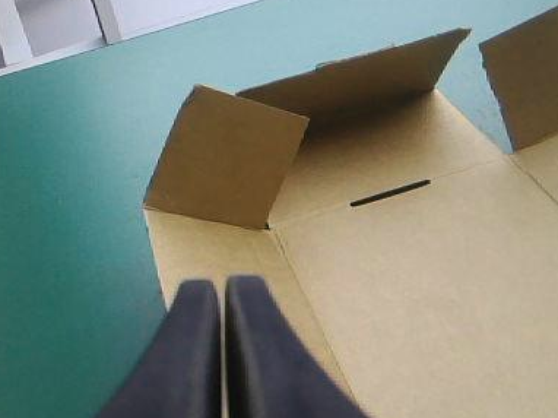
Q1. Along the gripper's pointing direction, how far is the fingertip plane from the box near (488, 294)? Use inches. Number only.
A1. 10.4

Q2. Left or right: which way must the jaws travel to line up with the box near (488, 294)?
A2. right

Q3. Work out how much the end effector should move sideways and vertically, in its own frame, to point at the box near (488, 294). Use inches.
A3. right by 6.4; down by 6.4

